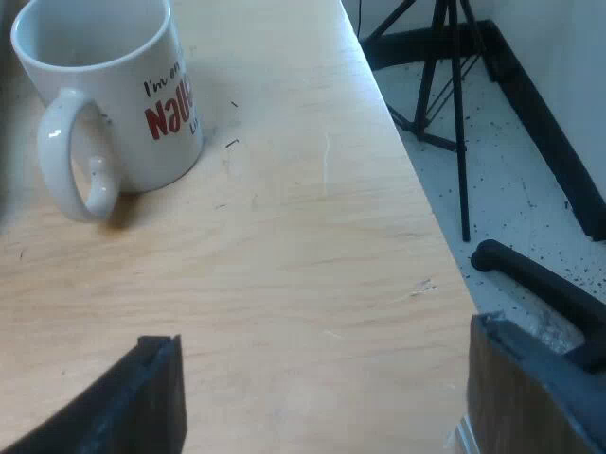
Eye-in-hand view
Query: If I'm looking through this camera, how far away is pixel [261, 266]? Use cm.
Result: That's 32.2 cm.
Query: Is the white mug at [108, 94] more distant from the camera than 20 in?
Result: no
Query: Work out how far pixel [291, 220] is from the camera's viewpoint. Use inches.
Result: That's 13.4 in.
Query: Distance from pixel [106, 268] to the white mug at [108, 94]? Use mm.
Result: It's about 96 mm.
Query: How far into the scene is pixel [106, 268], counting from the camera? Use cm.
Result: The depth is 32.2 cm.
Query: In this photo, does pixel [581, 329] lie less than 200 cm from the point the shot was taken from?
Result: yes
